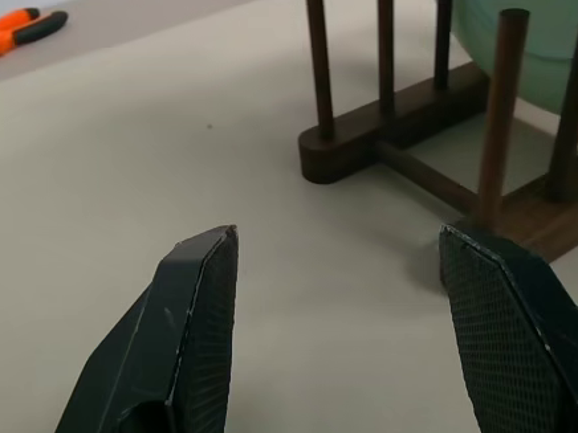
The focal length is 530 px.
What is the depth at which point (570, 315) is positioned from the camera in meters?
0.07

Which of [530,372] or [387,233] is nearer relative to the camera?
[530,372]

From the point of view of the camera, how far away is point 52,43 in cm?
45.6

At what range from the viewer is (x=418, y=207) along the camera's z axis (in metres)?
0.22

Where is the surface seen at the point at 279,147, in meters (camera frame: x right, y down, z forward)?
(-0.005, -0.035, 0.268)

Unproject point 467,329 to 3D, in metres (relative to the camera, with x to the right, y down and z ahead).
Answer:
(0.032, 0.020, 0.093)

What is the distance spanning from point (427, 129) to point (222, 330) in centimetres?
20.3

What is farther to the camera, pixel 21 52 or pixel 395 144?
pixel 21 52

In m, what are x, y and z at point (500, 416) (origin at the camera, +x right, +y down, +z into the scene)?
(0.031, 0.030, 0.078)

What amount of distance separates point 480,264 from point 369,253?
0.12m

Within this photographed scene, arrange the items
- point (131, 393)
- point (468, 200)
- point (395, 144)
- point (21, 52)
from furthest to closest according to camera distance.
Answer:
1. point (21, 52)
2. point (395, 144)
3. point (468, 200)
4. point (131, 393)

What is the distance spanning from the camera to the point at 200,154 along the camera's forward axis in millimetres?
269

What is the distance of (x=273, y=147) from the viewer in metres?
0.27

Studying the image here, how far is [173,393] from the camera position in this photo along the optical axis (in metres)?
0.06

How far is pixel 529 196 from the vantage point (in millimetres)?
189

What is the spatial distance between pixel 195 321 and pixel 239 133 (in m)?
0.22

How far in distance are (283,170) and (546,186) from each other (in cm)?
11.6

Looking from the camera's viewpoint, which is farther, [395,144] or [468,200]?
[395,144]

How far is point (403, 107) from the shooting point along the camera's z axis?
0.25 metres

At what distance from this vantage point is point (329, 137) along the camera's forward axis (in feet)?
0.78

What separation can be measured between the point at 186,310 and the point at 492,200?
12.2 cm

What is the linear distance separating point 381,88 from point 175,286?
0.20 metres

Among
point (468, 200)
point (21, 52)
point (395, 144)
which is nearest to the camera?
point (468, 200)
